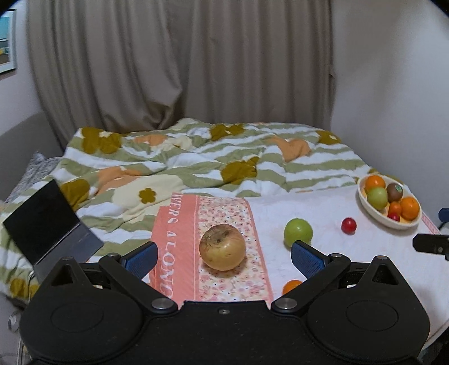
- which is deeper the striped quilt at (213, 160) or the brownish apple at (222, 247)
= striped quilt
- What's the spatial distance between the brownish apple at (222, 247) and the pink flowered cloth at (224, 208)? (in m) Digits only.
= 0.159
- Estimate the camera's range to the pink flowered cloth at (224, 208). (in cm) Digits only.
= 44.7
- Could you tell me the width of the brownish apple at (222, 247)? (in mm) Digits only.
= 70
